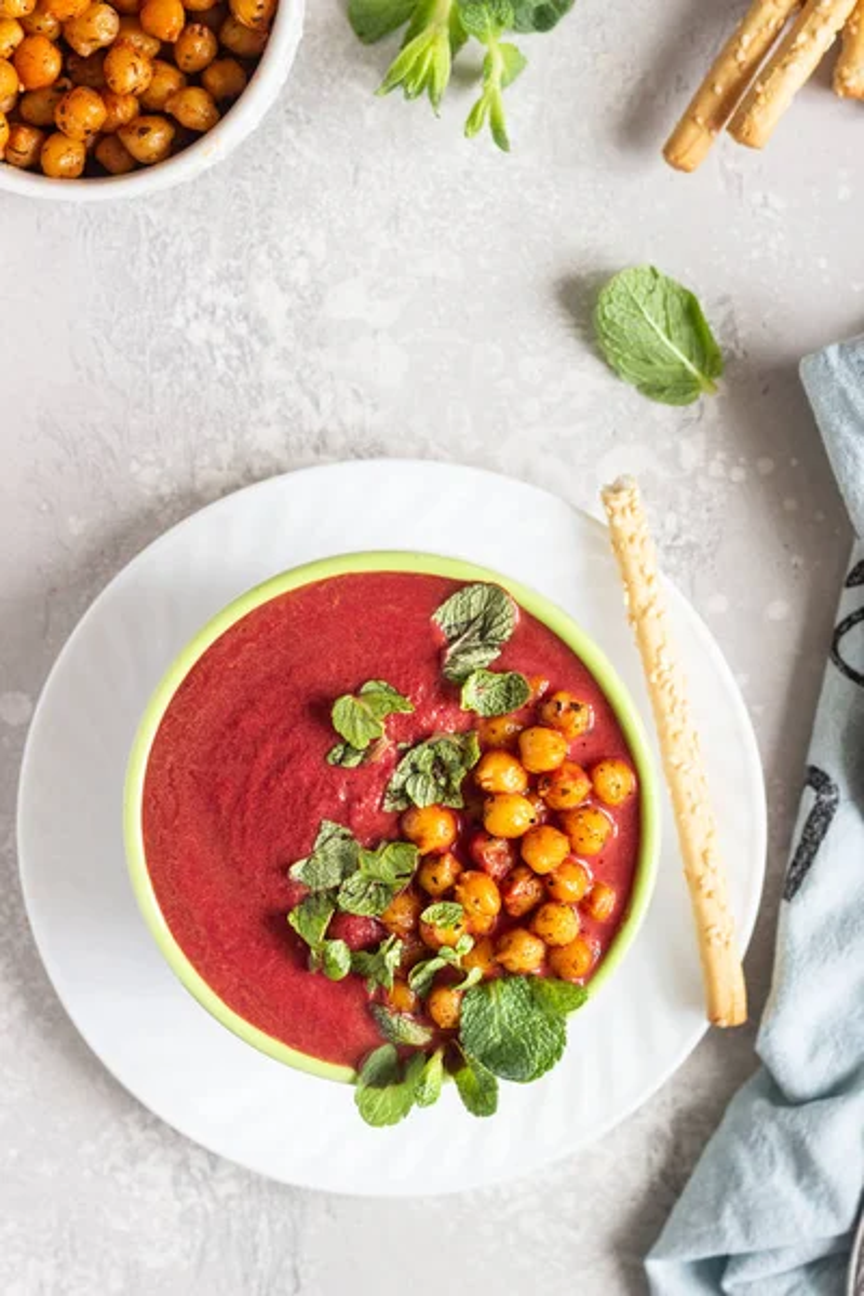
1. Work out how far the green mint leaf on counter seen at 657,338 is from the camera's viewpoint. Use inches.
27.4
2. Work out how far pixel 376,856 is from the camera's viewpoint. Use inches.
23.6
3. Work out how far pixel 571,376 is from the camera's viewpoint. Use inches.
28.0
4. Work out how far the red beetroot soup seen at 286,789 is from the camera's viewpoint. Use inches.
23.8
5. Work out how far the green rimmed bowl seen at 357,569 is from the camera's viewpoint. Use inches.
24.3
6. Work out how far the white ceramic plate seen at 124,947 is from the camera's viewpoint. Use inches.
26.9
